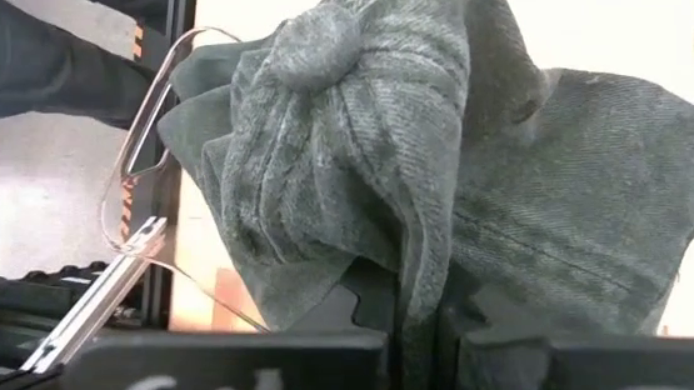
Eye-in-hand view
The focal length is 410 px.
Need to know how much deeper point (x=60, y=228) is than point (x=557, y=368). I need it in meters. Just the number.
1.331
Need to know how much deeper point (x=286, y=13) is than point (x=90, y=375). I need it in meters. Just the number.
0.349
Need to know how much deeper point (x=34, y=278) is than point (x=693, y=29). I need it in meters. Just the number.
0.166
